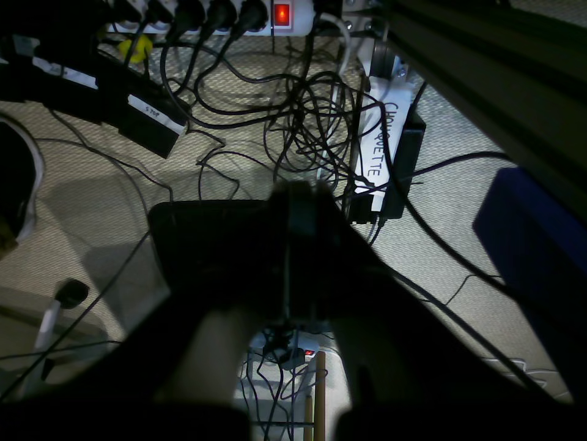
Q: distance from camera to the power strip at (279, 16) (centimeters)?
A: 42.2 cm from the camera.
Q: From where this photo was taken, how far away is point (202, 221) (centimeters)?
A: I'd estimate 72.5 cm.
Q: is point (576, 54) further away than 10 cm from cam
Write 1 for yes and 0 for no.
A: 1
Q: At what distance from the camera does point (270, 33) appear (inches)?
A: Estimated at 17.3 in.
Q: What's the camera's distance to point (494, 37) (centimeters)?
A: The depth is 20.7 cm.
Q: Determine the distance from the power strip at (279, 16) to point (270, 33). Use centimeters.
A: My estimate is 2.4 cm.
